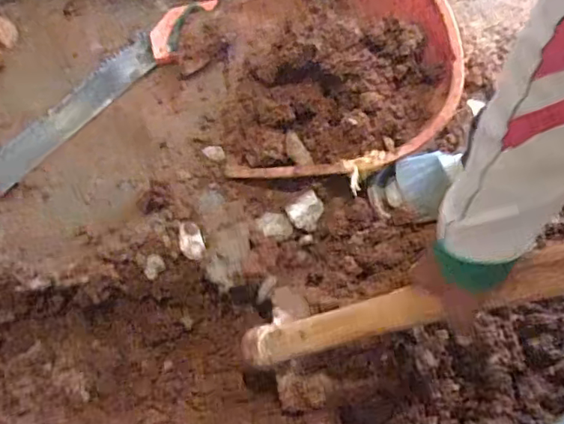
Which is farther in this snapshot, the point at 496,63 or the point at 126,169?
the point at 496,63

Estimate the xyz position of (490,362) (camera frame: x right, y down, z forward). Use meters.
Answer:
(0.303, 0.217, 0.799)

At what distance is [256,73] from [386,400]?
1.960 ft

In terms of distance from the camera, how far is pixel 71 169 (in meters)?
0.956

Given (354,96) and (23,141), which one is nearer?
(354,96)

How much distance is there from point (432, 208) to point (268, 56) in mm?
397

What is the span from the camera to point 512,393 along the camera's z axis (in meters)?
0.842

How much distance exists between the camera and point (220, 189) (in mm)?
936

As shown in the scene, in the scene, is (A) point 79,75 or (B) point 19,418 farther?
(A) point 79,75

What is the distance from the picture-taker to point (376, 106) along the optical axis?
88.1 centimetres

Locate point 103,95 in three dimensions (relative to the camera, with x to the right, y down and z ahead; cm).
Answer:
(-32.3, -21.1, 99.4)

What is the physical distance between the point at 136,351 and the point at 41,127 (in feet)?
1.400

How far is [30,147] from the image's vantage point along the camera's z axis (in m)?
0.963

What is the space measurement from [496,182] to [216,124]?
0.672m

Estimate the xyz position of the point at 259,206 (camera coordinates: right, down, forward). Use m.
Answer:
(-0.038, -0.009, 0.934)

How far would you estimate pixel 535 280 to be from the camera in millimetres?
442

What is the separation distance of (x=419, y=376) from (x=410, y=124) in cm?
39.9

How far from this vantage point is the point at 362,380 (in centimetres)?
77.2

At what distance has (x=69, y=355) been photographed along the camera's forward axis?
984 mm

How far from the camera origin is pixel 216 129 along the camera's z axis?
0.984 metres

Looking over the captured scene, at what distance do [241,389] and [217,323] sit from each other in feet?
0.382
